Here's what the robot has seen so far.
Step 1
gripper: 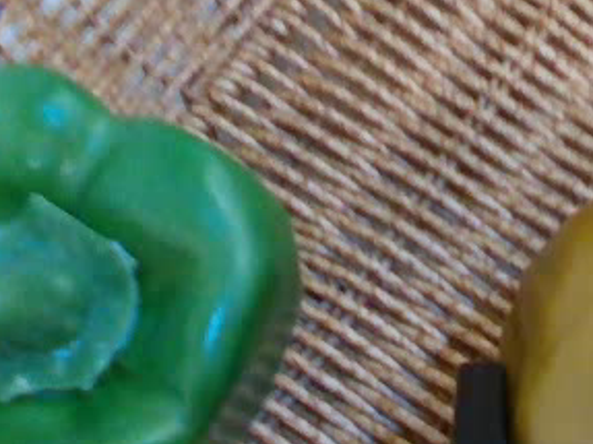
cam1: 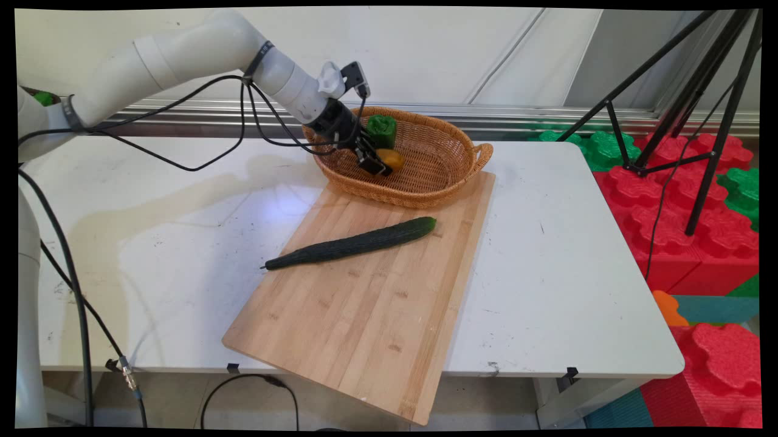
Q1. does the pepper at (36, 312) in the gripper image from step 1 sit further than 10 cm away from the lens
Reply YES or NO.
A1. YES

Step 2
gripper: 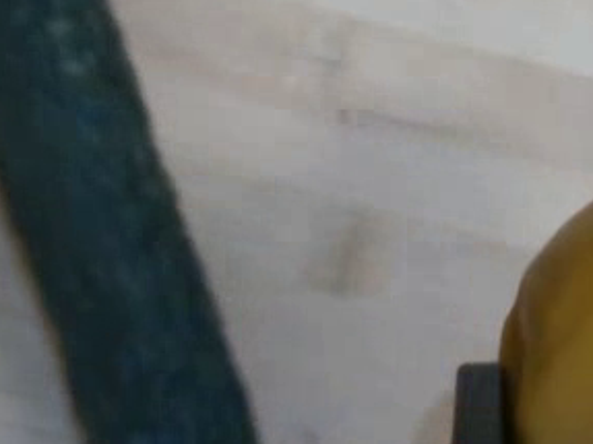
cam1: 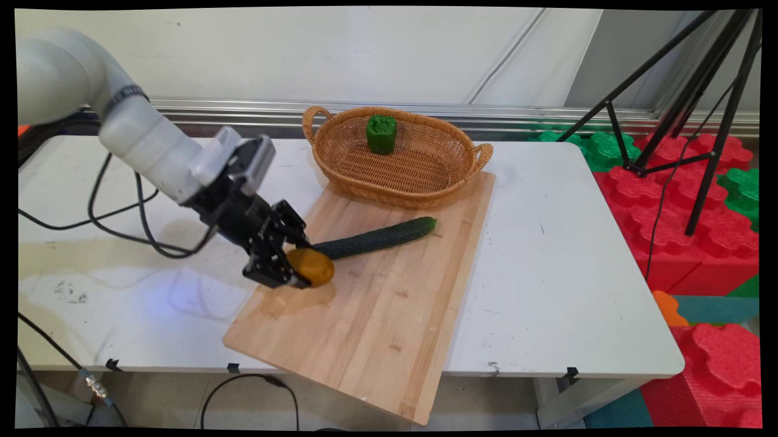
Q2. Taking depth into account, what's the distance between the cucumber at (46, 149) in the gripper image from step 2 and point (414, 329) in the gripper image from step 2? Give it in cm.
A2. 9.1

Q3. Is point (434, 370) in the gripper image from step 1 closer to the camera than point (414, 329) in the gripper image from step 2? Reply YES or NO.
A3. YES

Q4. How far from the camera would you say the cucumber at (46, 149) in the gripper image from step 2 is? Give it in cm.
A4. 27.6

